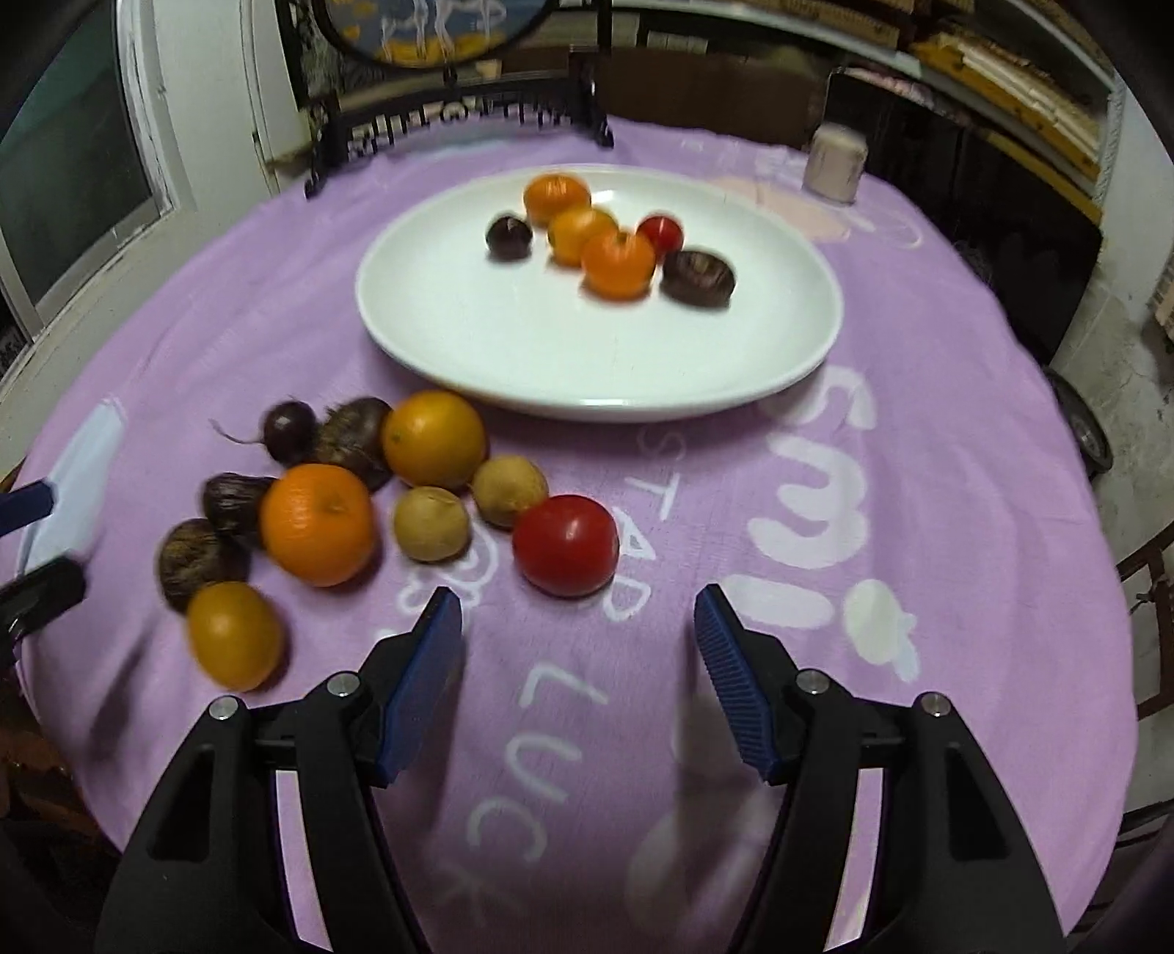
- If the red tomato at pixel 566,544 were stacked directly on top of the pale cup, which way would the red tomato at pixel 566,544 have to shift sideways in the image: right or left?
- Right.
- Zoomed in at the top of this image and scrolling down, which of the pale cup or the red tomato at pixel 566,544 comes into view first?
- The pale cup.
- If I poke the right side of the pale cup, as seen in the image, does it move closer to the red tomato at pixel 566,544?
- Yes.
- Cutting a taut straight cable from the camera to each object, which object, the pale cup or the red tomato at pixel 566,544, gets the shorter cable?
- The red tomato.
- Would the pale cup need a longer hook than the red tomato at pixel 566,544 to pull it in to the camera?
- Yes.
